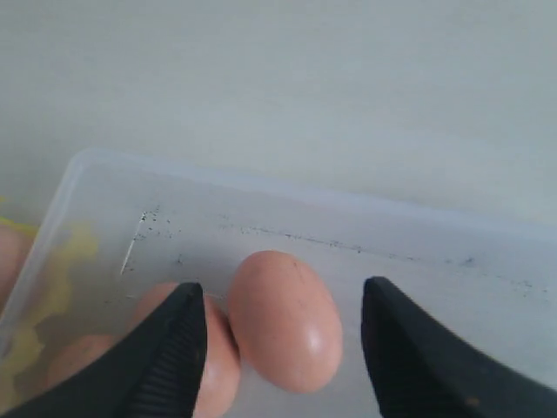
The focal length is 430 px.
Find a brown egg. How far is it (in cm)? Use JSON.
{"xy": [283, 313], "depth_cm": 16.3}
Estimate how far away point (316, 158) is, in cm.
23.7
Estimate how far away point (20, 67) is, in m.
0.29
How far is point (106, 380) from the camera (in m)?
0.07
